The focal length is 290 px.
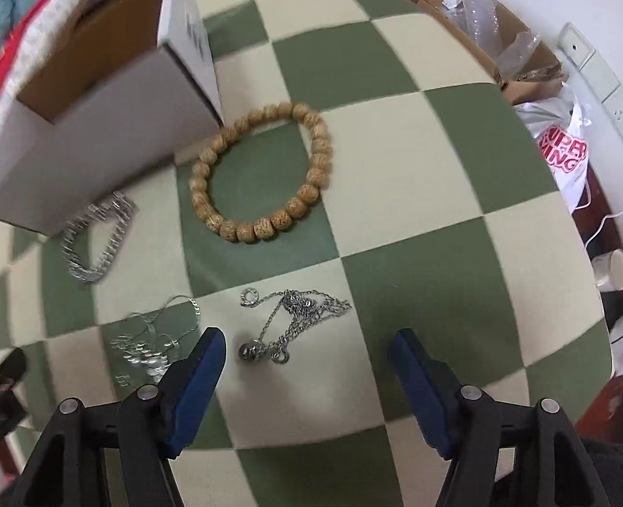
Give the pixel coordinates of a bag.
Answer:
(562,156)

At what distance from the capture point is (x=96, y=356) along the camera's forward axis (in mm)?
137

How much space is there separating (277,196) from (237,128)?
0.046 metres

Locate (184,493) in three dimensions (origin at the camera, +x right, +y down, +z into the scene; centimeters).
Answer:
(-7.3, 13.8, 11.5)

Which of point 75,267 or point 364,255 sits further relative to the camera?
point 75,267

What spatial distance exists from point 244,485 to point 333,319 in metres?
0.101

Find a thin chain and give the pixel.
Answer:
(294, 323)

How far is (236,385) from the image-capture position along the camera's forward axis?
0.409 feet

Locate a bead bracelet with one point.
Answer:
(263, 172)

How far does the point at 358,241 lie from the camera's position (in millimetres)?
130

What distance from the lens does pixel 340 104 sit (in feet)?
0.475

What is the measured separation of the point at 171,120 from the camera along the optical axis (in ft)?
0.421

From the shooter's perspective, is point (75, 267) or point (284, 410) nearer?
point (284, 410)

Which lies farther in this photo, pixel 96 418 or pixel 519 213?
pixel 519 213

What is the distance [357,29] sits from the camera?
0.156 m

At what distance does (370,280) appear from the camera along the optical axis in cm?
12.6

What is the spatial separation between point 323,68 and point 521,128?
0.125m

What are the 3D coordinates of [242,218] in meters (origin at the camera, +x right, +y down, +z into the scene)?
(-0.033, -0.017, 0.139)

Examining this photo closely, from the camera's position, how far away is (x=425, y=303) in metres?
0.121

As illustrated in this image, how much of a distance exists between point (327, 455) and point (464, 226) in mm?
125
